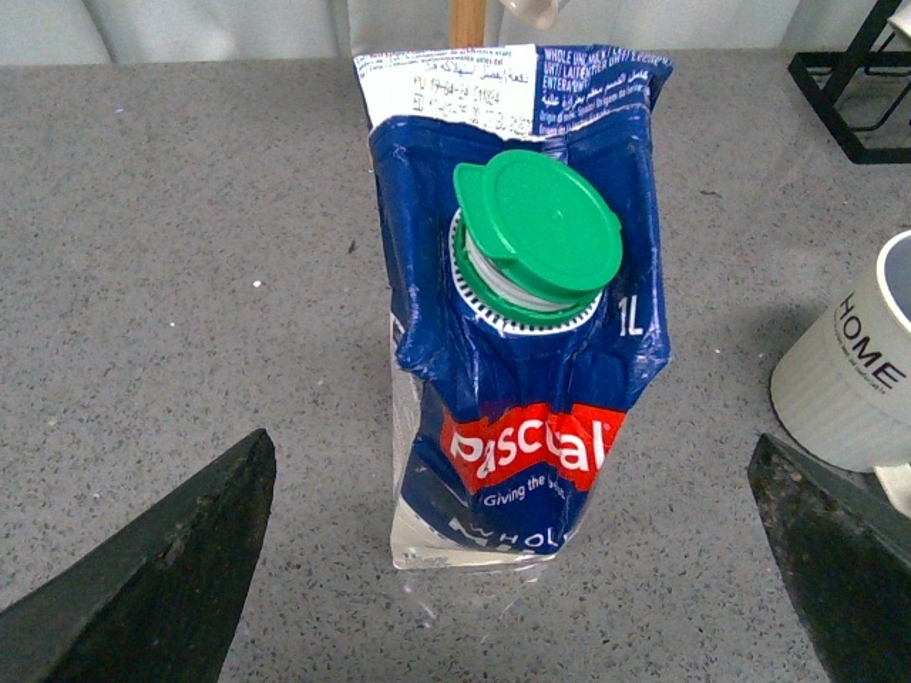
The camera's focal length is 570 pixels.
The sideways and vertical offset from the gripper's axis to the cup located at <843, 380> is 16.3 cm right and 7.0 cm down.
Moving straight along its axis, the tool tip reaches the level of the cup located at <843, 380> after 13.1 cm.
